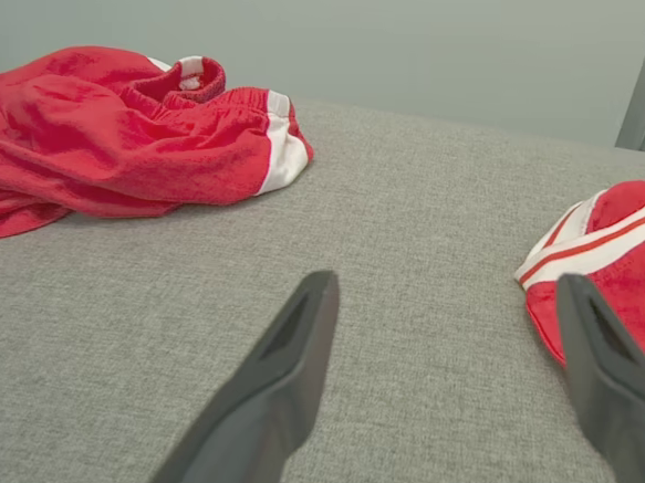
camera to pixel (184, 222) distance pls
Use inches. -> Approximately 11.3in.
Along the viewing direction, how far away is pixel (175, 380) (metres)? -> Approximately 0.210m.
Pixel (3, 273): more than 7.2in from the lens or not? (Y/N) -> Y.
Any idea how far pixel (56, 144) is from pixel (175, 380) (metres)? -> Approximately 0.160m.
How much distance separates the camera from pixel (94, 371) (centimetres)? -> Approximately 21.5cm.
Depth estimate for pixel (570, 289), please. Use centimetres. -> Approximately 8.9cm.
